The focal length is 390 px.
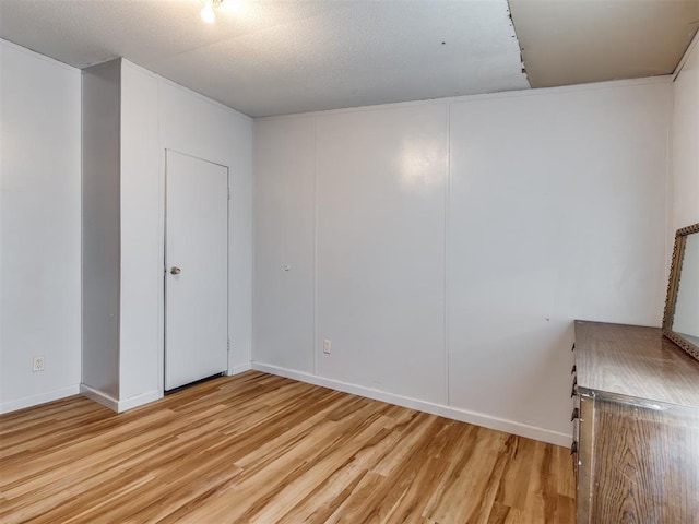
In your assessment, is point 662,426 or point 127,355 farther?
point 127,355

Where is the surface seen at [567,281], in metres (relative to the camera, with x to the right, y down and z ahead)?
(1.45, 0.13, 2.58)

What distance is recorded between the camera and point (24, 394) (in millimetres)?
2752

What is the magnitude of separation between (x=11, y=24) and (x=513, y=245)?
344 cm

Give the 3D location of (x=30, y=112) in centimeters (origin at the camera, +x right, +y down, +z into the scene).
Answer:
(-223, -104, 271)

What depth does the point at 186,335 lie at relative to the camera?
3.27 meters

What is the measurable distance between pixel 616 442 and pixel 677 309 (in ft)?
4.02

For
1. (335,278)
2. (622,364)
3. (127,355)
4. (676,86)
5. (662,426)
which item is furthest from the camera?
(335,278)

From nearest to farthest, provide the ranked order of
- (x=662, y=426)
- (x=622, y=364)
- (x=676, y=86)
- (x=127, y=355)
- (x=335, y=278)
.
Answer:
(x=662, y=426) → (x=622, y=364) → (x=676, y=86) → (x=127, y=355) → (x=335, y=278)

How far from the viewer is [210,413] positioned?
2867 mm

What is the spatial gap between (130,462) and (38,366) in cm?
124

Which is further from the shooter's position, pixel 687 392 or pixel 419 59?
pixel 419 59

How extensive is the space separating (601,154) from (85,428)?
3785mm

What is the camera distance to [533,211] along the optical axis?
2.67 meters

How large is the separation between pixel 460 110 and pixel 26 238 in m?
3.23

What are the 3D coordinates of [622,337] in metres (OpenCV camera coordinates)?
(1.48, 0.41, 2.12)

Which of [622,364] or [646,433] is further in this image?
[622,364]

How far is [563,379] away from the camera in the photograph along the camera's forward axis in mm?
2605

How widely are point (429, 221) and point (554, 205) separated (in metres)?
0.86

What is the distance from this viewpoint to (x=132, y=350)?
285cm

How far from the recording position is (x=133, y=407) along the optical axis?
2859 millimetres

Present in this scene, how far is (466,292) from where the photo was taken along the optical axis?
2895 millimetres

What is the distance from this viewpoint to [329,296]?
346cm
